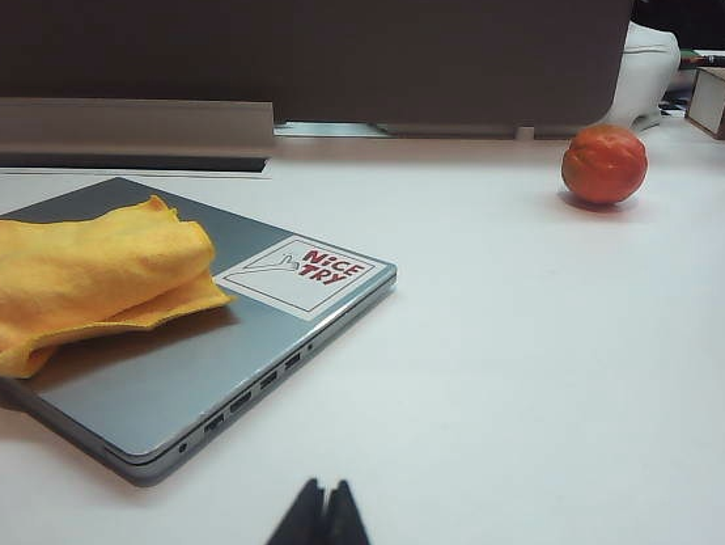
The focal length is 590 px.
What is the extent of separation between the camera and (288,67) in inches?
28.38

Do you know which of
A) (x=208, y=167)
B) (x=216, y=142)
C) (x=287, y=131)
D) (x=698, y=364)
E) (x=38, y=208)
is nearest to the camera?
(x=698, y=364)

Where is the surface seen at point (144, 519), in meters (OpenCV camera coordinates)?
(-0.097, 0.110, 0.271)

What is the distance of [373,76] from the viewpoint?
0.724 m

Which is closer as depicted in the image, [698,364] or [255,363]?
[255,363]

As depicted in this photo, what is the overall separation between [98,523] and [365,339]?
0.592 feet

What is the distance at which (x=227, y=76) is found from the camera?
28.72 inches

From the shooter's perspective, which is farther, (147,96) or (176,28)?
(147,96)

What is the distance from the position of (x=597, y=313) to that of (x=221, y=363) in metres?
0.257

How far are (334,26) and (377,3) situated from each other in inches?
2.21

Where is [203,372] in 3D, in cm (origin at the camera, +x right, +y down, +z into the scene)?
(-8.7, 5.5, 32.9)

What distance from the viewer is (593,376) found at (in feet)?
1.165

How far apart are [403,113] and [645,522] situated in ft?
1.905

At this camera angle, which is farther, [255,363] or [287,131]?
[287,131]

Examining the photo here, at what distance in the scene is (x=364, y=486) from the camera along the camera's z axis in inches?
11.21

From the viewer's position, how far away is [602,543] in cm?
25.7

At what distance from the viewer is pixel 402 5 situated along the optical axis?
677mm

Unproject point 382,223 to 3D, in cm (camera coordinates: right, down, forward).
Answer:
(1.9, -4.5, 54.5)

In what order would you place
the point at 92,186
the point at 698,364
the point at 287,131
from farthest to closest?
1. the point at 287,131
2. the point at 92,186
3. the point at 698,364

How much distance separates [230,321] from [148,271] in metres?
0.057

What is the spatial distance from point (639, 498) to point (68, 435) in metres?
0.286

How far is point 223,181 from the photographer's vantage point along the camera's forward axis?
639mm

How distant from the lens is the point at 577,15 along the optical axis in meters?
0.677
